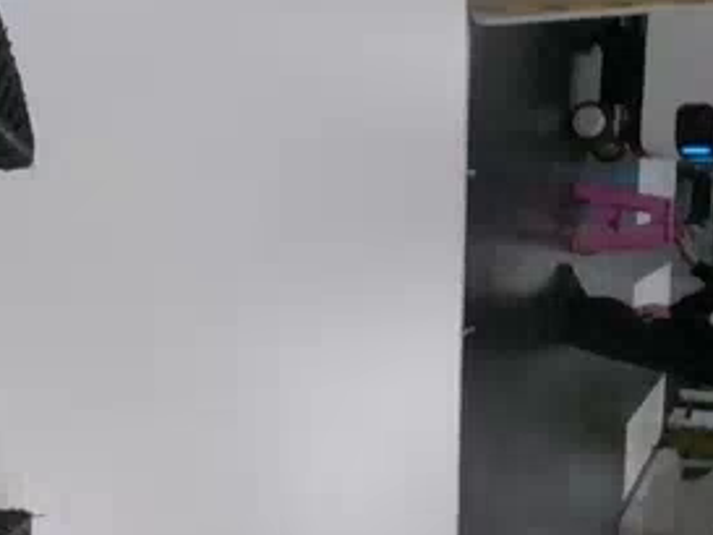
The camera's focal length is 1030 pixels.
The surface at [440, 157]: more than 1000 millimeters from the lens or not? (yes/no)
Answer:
no
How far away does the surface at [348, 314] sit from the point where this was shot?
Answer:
about 51.0 centimeters
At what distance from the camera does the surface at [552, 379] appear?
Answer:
about 465.9 centimeters
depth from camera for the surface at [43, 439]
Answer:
about 31.3 centimeters
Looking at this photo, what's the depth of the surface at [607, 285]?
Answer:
about 578.3 centimeters
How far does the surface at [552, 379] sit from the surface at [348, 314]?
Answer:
about 427.5 centimeters
